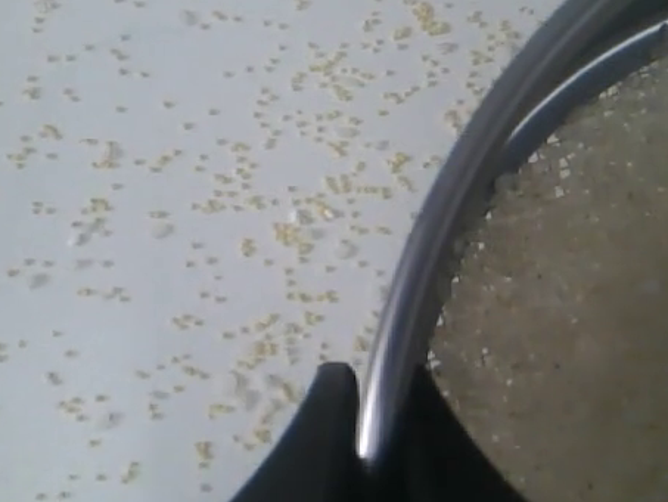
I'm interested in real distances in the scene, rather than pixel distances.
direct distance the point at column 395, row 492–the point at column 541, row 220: 98 mm
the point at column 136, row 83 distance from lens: 190 mm
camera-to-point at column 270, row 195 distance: 186 mm
